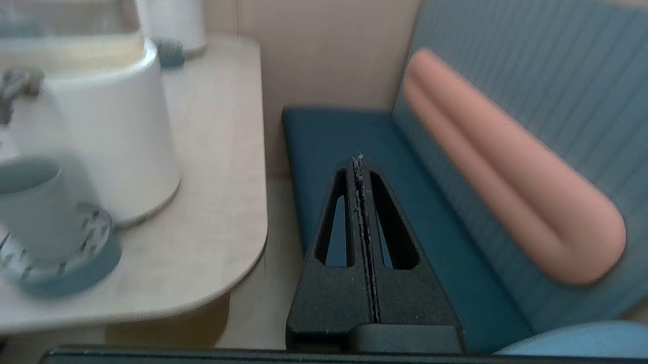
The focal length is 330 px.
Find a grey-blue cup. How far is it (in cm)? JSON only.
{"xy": [39, 216], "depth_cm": 34.6}
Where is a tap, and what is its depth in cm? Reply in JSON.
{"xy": [21, 84], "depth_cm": 33.4}
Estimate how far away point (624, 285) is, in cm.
60.8
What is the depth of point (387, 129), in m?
1.392
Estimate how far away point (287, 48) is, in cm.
132.4
